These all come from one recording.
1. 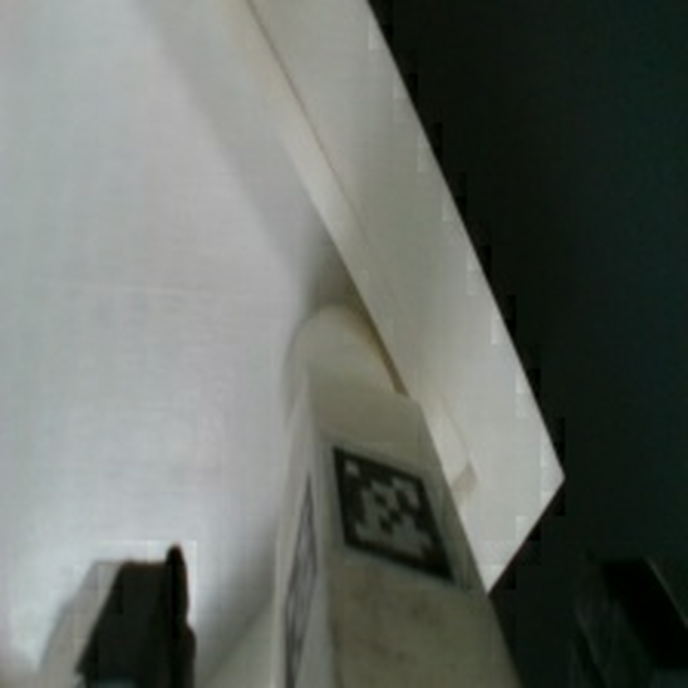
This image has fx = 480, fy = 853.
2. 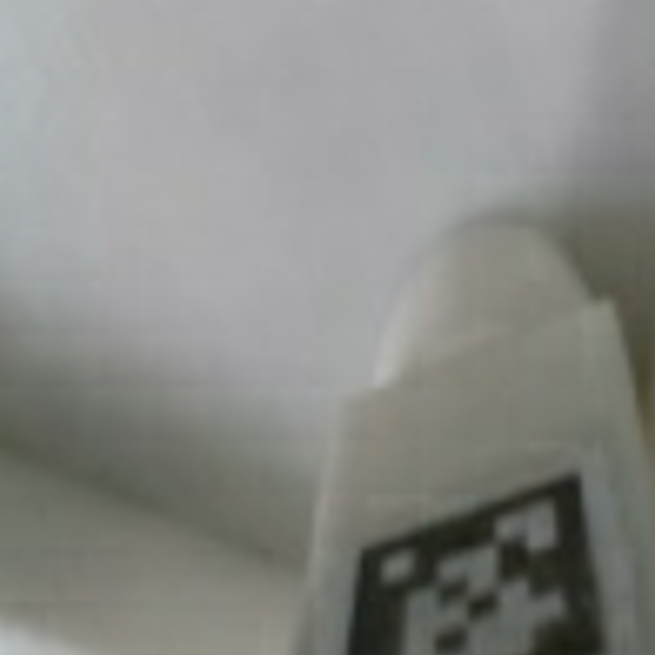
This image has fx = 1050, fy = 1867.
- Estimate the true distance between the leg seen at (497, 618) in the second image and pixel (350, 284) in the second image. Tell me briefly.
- The distance is about 6.7 centimetres.
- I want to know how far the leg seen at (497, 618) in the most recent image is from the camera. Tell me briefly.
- About 7.8 centimetres from the camera.
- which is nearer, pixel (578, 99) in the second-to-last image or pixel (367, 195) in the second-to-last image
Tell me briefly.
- Closer: pixel (367, 195) in the second-to-last image
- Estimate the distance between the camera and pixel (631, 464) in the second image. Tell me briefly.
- I'd estimate 8.9 centimetres.
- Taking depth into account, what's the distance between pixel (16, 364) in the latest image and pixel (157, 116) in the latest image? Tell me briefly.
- It comes to 2.8 centimetres.
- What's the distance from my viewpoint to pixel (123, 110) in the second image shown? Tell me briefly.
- 14.2 centimetres or so.
